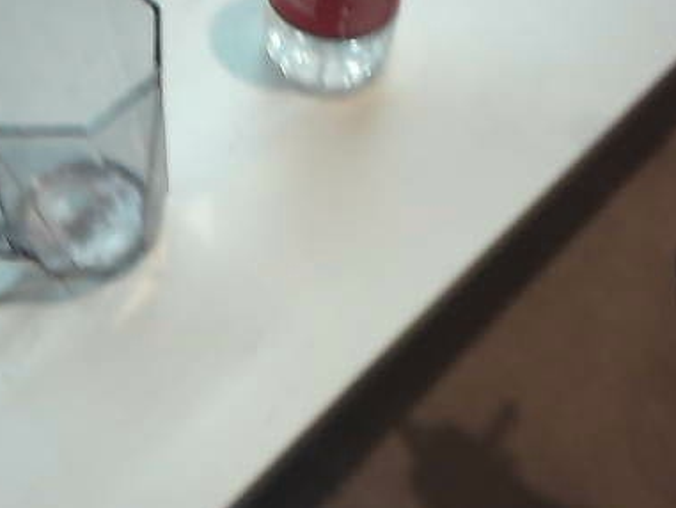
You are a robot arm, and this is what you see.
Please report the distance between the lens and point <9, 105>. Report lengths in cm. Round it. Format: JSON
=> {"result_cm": 30}
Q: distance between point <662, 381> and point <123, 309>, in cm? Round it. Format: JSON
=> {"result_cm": 113}
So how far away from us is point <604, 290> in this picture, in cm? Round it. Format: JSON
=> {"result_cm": 135}
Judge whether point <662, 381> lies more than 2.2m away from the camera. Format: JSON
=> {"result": false}
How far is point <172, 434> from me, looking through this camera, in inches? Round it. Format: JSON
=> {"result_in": 12}
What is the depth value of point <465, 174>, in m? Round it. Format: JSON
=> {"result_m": 0.38}
